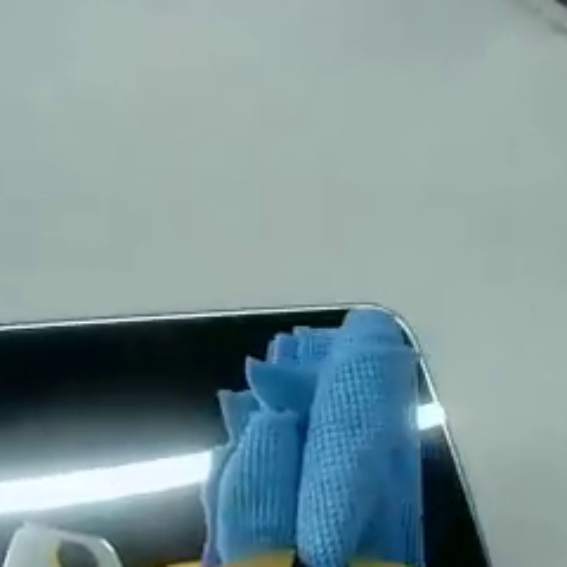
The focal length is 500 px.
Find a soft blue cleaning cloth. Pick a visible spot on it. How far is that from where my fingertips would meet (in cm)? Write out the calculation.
Where the fingertips would meet: pixel (298, 550), depth: about 12.4 cm
Soft blue cleaning cloth: pixel (317, 464), depth: about 12.2 cm
Ahead = object depth - fingertip depth = 12.2 - 12.4 = -0.2 cm
Right of the fingertips: about 0.5 cm
Down from the fingertips: about -2.4 cm
Straight-line distance = sqrt(ahead^2 + right^2 + down^2) = sqrt((-0.2)^2 + 0.5^2 + (-2.4)^2) = 2.5 cm
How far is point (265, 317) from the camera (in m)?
0.163
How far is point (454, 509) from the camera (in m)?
0.166
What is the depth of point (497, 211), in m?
0.269
